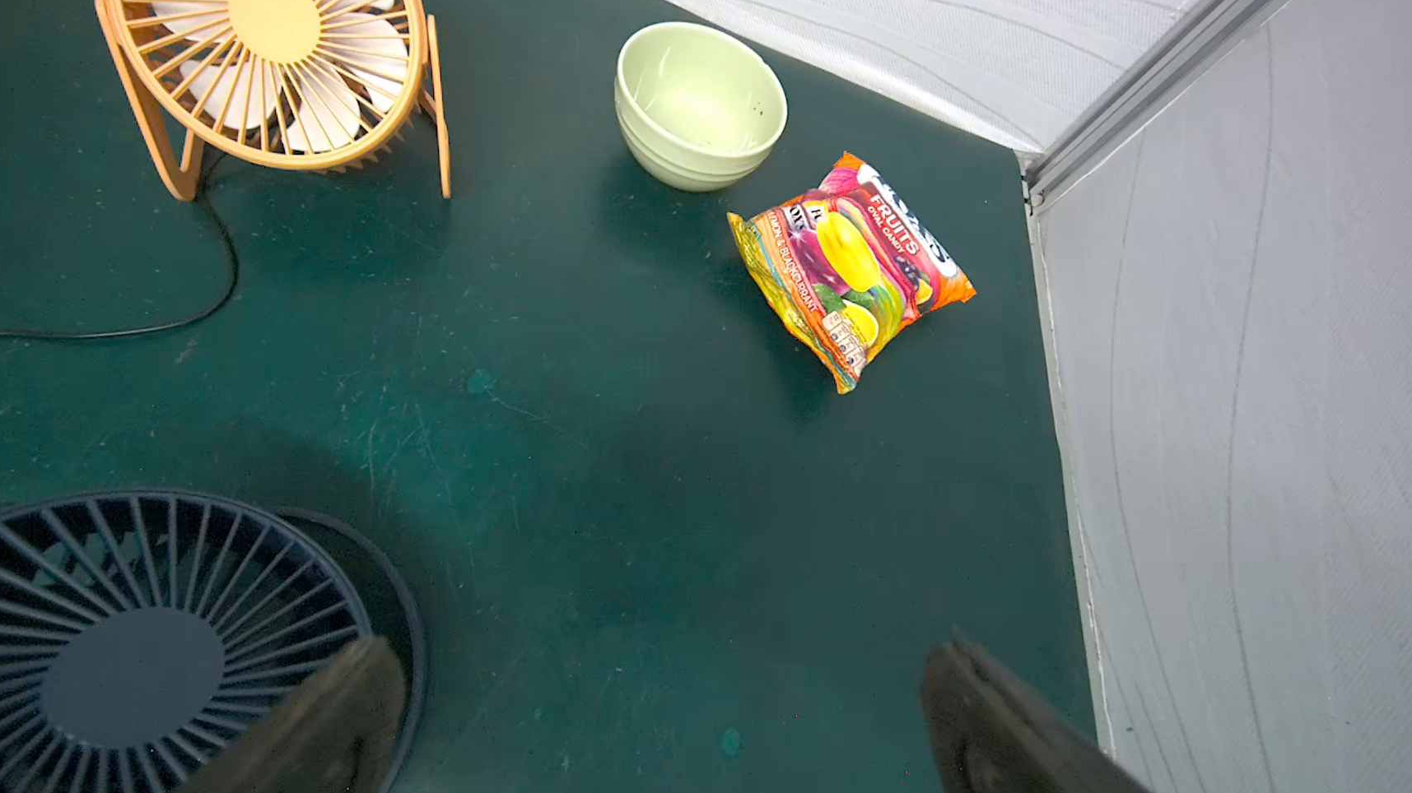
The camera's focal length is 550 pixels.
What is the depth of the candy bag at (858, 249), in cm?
39.3
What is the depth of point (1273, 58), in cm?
39.0
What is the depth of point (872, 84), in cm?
54.0
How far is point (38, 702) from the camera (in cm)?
14.1
